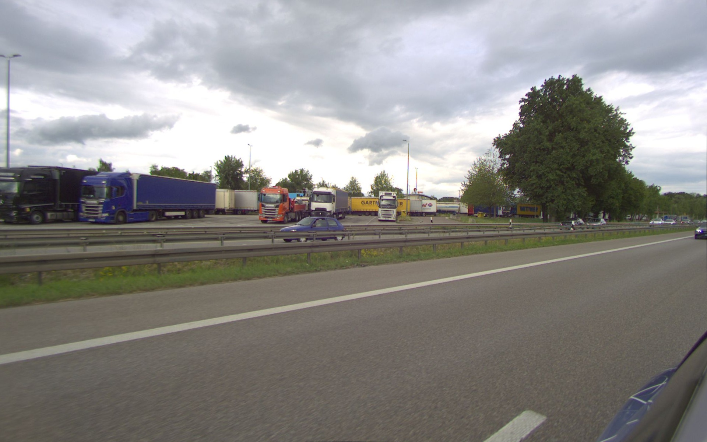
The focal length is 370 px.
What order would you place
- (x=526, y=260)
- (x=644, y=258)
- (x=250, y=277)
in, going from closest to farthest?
(x=250, y=277)
(x=526, y=260)
(x=644, y=258)

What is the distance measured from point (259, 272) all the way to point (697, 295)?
909cm

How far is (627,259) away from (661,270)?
2.95 m

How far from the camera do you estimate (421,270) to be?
1011 cm

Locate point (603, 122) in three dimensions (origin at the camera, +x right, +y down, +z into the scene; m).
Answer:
(36.69, -13.14, 52.64)

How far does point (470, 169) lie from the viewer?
221ft

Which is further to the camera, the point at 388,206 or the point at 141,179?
the point at 388,206

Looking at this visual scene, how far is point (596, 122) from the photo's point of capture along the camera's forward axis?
53873 millimetres

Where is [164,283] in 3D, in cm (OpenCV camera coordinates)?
(-374, 130, 743)

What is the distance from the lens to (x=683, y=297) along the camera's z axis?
6.91 m

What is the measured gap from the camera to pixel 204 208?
4112cm

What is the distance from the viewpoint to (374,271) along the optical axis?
32.3 feet

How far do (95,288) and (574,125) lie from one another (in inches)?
2442

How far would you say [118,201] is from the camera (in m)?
28.1

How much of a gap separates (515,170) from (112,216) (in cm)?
6472

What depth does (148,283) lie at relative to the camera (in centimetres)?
727

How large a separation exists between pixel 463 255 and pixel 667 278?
19.9 feet

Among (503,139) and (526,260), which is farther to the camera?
(503,139)

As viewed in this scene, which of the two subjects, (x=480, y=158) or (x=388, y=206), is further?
(x=480, y=158)

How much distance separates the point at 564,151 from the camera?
55.7m

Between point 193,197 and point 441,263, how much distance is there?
33.1 meters

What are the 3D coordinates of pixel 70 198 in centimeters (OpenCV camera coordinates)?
(-2148, -135, 2826)

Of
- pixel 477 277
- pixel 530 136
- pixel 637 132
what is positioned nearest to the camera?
pixel 477 277
